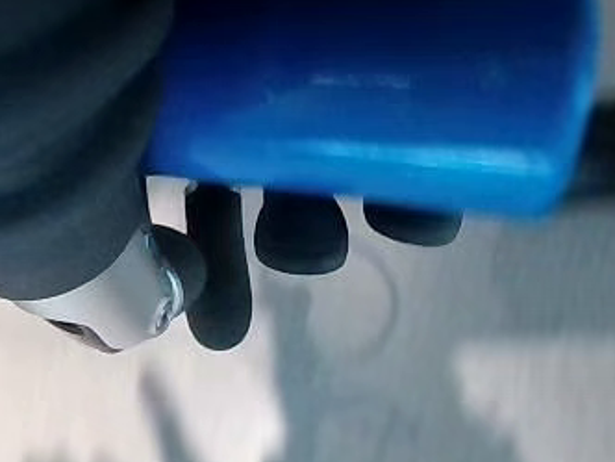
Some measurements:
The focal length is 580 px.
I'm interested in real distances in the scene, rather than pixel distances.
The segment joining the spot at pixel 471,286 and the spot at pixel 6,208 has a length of 41.3 centimeters.
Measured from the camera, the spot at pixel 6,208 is 6.6 centimeters away.
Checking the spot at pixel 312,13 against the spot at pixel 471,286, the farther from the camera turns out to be the spot at pixel 471,286.
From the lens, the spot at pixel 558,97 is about 8.9 centimeters away.
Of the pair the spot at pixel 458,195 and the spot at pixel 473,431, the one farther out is the spot at pixel 473,431.
